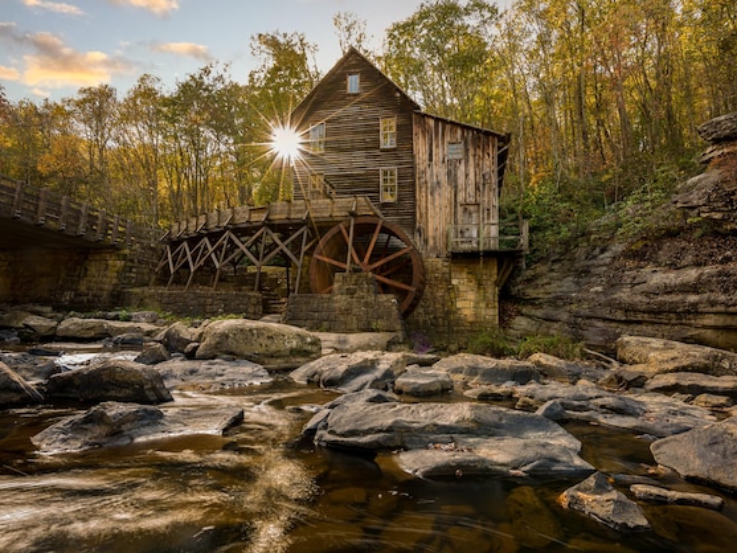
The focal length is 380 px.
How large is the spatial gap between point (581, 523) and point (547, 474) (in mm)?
655

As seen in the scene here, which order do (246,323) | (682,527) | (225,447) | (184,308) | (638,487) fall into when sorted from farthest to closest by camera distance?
(184,308), (246,323), (225,447), (638,487), (682,527)

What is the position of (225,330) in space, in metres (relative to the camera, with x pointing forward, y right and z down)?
(7.76, -2.83, 1.07)

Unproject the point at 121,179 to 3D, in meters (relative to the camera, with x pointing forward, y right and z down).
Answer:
(30.68, -19.21, -7.57)

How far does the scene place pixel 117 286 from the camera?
1856cm

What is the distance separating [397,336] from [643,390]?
6229 mm

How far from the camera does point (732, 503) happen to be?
91.4 inches

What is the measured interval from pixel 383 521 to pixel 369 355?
488 cm

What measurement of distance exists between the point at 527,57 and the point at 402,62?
7643 millimetres

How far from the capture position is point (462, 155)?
1525 centimetres

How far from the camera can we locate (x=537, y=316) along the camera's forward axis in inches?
503

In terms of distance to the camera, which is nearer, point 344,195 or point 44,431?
point 44,431

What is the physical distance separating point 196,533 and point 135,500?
59cm

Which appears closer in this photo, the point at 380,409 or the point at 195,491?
the point at 195,491

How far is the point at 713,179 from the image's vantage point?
942cm

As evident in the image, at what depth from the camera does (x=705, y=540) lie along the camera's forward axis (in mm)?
1945

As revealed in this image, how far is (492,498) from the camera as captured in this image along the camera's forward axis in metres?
2.43

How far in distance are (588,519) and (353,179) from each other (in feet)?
51.2

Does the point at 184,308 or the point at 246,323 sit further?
the point at 184,308

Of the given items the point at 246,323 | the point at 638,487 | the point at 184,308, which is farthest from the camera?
the point at 184,308

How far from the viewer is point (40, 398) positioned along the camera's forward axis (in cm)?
456

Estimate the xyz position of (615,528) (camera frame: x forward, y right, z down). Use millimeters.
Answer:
(2001, 1320, 1343)

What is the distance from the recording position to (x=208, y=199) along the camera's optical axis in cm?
3130
